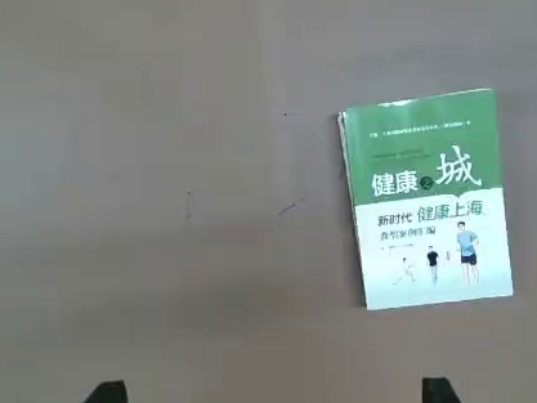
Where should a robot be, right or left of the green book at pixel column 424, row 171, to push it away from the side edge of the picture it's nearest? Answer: right
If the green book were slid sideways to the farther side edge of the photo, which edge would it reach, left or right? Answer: left
